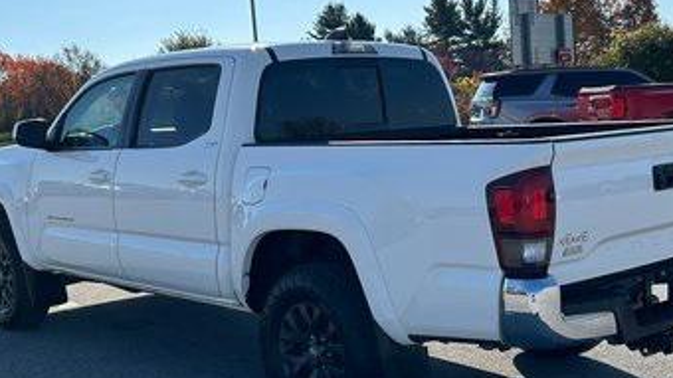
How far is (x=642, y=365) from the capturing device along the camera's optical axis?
567cm

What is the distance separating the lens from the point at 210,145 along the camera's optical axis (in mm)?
5257

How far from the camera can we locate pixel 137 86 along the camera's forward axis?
5997 mm

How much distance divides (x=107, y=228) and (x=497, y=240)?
3.00m

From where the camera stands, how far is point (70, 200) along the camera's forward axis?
20.9 ft

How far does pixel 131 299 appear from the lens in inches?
325

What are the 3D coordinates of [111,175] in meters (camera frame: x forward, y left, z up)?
(5.94, 1.34, 0.08)

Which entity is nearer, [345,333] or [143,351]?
[345,333]

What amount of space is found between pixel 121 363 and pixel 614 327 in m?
3.38

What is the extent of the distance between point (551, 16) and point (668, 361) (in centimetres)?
1999

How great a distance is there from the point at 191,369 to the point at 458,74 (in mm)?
52195

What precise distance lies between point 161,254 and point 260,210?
3.40 feet

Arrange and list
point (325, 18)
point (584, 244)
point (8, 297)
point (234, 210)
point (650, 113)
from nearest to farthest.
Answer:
point (584, 244), point (234, 210), point (8, 297), point (650, 113), point (325, 18)

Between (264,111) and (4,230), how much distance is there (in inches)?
115

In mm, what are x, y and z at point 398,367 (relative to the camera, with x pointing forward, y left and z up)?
(4518, -286, -818)

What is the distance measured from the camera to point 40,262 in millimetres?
6766

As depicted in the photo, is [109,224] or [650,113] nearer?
[109,224]

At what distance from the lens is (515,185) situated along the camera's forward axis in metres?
3.80

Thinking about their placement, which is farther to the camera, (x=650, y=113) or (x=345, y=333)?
(x=650, y=113)

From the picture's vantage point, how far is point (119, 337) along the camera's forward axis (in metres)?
6.94

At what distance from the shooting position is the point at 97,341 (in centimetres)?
685

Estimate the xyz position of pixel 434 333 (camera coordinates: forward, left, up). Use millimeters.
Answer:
(4136, -411, -607)

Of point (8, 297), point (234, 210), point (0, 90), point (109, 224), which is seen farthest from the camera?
point (0, 90)
